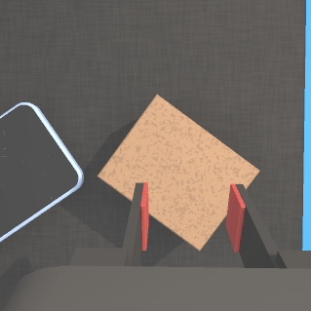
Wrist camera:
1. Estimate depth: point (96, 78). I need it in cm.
The camera is 22.0 cm from point (96, 78).
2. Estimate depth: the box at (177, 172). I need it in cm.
The camera is 17.5 cm from the box at (177, 172).
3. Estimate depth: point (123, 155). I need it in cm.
The camera is 17.6 cm from point (123, 155).
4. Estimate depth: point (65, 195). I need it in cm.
The camera is 21.2 cm from point (65, 195).
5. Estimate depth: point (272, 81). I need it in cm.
The camera is 21.6 cm from point (272, 81).
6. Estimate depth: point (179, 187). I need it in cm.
The camera is 17.5 cm from point (179, 187).
